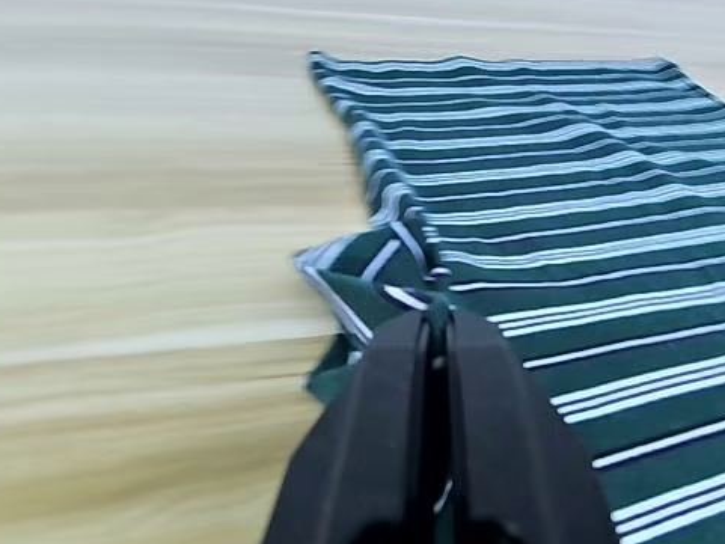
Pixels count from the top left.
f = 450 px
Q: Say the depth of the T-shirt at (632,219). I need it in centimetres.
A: About 21.5 cm.
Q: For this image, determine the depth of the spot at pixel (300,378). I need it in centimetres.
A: About 15.5 cm.
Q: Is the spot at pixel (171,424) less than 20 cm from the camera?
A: Yes.
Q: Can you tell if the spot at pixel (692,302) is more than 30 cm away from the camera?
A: No.
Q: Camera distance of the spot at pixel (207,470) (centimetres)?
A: About 13.6 cm.
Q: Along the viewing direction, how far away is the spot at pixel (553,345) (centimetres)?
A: About 15.3 cm.
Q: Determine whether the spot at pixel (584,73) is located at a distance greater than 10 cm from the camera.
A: Yes.
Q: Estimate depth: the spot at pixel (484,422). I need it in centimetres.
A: About 6.1 cm.
